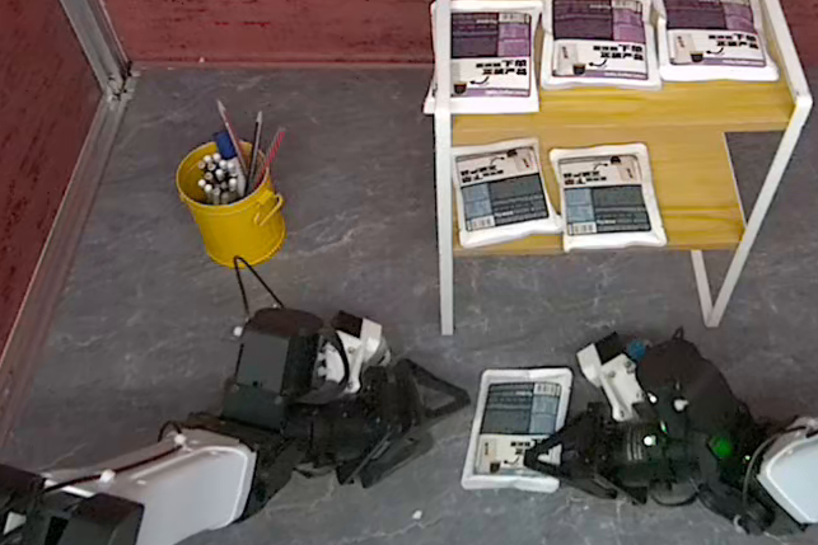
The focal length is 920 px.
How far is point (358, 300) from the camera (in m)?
1.02
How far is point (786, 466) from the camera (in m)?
0.66
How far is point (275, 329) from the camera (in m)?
0.73
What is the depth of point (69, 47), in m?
1.19
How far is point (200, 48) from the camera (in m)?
1.26
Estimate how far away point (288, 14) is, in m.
1.21
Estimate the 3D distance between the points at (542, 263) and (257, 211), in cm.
31.7
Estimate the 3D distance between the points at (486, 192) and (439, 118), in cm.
18.3
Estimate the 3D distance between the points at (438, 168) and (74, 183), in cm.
65.1
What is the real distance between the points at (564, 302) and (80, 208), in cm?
60.2
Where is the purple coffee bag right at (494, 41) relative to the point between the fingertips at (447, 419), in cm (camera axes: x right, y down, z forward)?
4.7, -34.7, -10.7
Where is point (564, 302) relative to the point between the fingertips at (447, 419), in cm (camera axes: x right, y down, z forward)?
11.9, -8.9, 13.7
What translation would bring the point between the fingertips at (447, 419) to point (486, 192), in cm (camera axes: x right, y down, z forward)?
3.7, -21.6, 0.7
